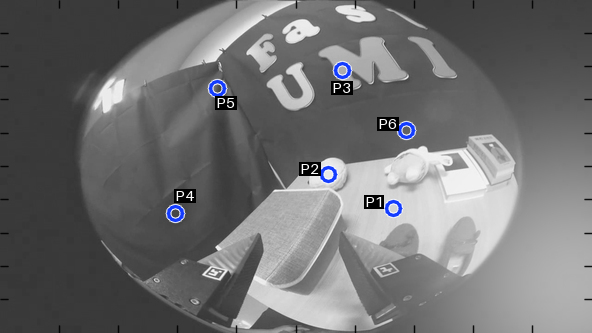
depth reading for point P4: 651 mm
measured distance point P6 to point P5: 1241 mm
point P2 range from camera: 555 mm
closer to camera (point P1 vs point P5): Point P1
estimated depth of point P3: 528 mm
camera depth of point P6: 549 mm
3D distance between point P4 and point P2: 910 mm
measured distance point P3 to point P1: 679 mm
